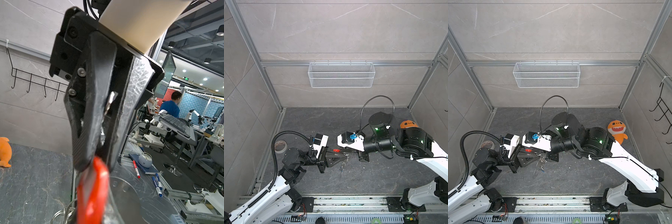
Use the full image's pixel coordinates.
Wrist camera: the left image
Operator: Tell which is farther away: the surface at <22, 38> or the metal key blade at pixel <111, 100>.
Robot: surface at <22, 38>
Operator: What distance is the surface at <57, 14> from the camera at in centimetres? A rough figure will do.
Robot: 58
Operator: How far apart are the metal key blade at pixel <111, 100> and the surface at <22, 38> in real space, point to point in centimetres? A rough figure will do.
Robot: 75
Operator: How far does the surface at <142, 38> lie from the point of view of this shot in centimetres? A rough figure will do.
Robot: 10
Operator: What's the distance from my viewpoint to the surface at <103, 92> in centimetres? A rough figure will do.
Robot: 7
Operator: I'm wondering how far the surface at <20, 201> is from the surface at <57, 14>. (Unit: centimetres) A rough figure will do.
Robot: 77
